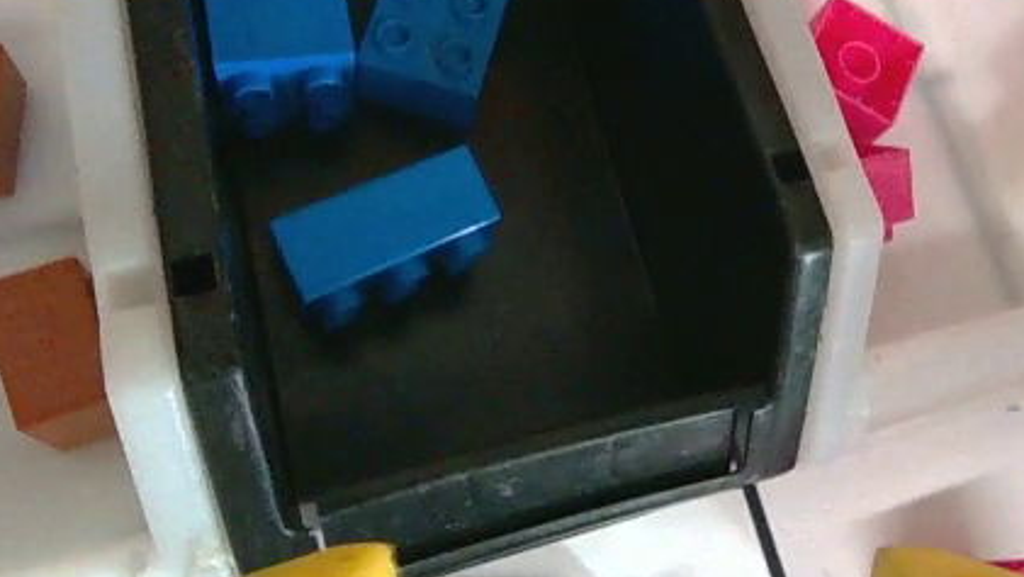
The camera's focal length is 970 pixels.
1. Suppose the blue lego at (368, 237) is pushed on its right side, camera view. Does it slide toward the orange-brown brick at (40, 310)?
yes
2. Would pulling the orange-brown brick at (40, 310) toward the blue lego at (368, 237) mean dragging it to the right in the image?
yes
